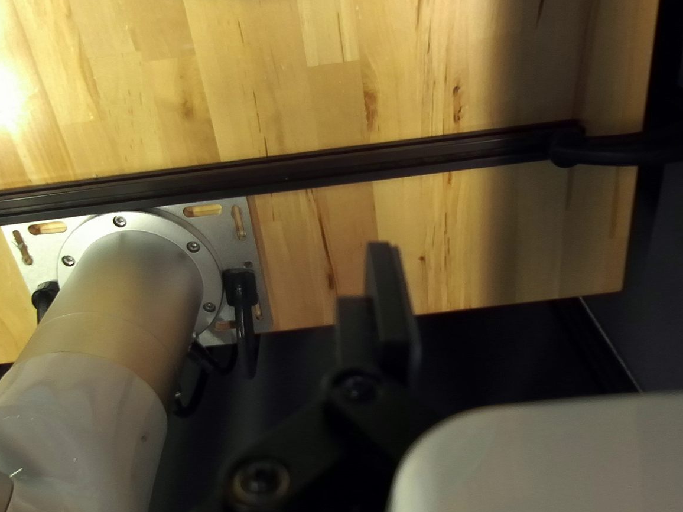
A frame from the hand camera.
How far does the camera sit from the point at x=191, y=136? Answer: 0.438 m
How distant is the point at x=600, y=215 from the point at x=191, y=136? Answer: 0.309 m
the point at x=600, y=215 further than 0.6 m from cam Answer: No
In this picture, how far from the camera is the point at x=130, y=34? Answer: 0.404 m
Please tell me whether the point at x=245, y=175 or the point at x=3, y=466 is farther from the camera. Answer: The point at x=245, y=175
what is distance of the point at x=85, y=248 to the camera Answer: 0.464 m
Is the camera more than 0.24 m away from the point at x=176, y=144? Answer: Yes
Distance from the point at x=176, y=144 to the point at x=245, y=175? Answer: 0.052 m
